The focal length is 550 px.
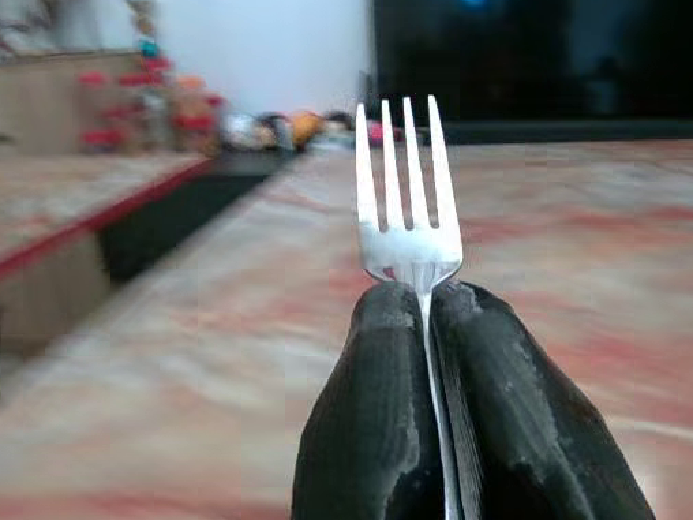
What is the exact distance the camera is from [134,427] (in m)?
0.31

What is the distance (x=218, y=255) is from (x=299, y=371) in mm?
224

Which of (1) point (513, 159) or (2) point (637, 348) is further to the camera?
(1) point (513, 159)

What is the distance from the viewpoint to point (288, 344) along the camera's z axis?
0.37 m

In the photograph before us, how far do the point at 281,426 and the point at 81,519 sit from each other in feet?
0.32

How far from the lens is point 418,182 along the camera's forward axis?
0.455ft

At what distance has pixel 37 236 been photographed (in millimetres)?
640

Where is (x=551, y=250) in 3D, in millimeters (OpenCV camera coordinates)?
(181, -8, 482)

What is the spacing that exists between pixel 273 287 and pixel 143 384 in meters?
0.14

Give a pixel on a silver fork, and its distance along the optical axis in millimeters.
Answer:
(411, 249), 121 millimeters

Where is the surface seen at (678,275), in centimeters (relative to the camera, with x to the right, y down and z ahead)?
(25.8, 1.2, 42.0)

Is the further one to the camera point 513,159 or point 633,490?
point 513,159

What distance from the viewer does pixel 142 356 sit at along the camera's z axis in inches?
14.83

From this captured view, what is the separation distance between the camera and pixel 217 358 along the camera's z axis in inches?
14.40

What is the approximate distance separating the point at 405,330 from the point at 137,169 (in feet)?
3.13

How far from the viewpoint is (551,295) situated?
1.328 ft

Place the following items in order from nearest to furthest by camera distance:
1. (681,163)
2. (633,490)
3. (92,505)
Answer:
(633,490), (92,505), (681,163)

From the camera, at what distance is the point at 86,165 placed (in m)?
1.00
